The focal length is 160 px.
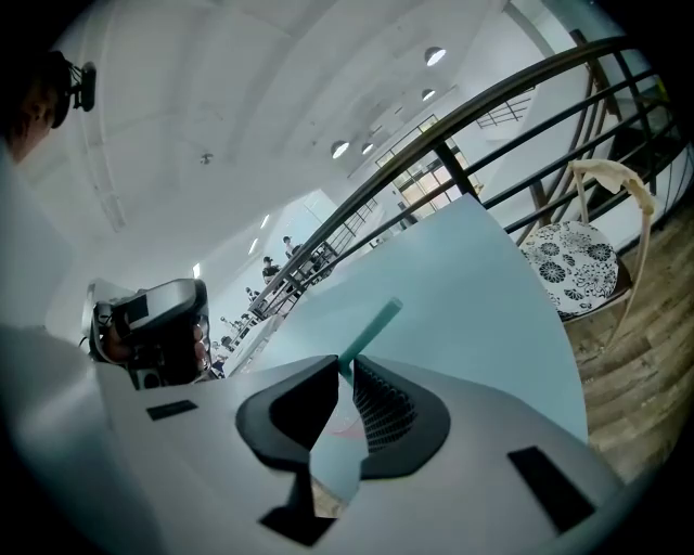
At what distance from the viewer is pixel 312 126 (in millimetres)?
3477

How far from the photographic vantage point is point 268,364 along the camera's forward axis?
691mm

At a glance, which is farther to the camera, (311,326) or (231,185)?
(231,185)

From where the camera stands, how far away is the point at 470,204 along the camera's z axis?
1.415 ft

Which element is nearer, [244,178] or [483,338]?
[483,338]

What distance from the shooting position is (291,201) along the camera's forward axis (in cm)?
432.0

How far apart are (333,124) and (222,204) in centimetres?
388.6

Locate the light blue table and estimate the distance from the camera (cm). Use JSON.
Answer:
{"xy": [457, 283], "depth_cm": 29.4}

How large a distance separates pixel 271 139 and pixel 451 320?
4.730 m

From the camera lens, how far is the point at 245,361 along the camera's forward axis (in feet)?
4.383

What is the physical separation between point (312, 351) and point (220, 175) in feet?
13.153

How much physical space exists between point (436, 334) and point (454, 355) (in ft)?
0.175

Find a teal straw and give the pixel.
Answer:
(372, 326)

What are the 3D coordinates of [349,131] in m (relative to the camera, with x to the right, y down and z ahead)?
(0.107, -4.937, 4.518)

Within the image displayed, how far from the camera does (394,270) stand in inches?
20.81

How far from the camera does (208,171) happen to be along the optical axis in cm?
234.1

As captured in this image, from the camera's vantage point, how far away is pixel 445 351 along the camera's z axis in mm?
216

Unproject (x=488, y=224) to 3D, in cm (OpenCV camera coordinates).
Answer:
(34.7, -12.5, 31.6)

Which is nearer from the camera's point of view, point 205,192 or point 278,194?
point 205,192
